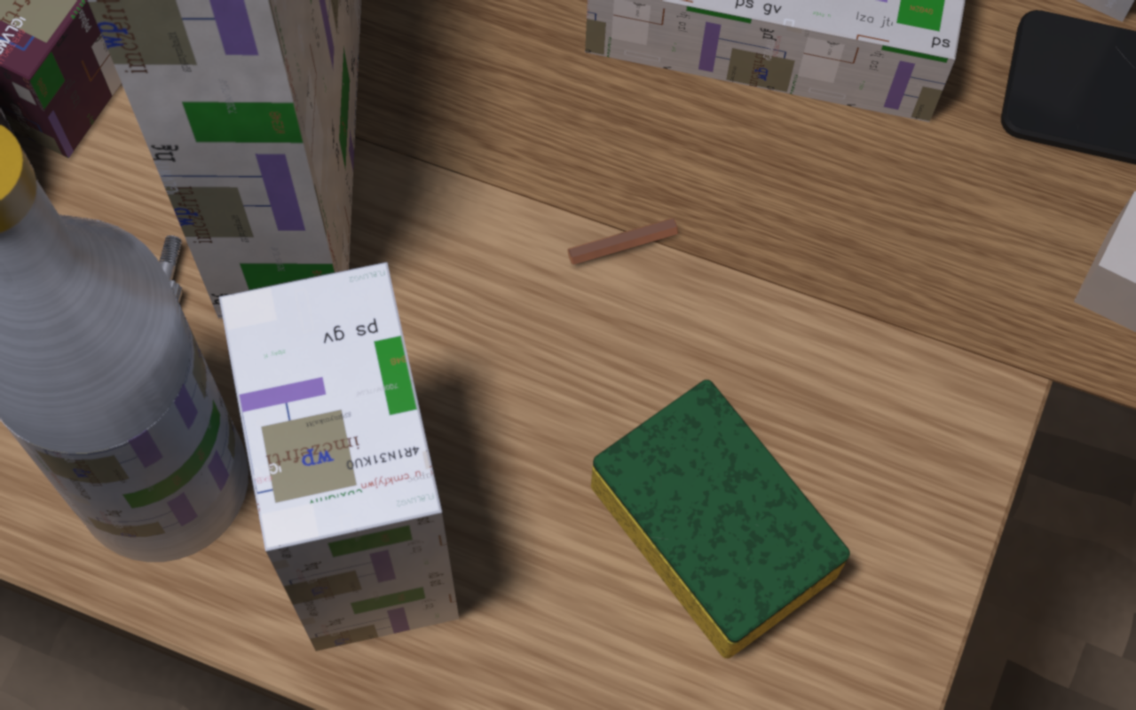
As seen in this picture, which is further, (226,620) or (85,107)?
(85,107)

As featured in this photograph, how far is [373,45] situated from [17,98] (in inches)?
6.63

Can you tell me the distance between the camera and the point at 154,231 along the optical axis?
87.2cm

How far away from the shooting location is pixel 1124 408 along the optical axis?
1745 millimetres

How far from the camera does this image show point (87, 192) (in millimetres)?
878

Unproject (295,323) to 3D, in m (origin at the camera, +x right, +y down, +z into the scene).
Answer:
(-0.098, -0.011, 0.682)

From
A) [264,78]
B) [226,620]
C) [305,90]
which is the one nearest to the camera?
[264,78]

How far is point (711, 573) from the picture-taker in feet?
2.555

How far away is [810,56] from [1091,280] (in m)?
0.161

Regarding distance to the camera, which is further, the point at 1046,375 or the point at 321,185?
the point at 1046,375

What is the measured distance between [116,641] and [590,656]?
946 mm

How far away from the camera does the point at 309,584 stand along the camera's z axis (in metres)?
0.704

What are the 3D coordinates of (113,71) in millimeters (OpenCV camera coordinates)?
(-212, -132, 882)

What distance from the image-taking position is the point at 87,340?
62.3cm

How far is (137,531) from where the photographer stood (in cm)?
77.0

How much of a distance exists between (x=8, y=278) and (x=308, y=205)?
0.580 ft

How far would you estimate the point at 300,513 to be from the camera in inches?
25.85
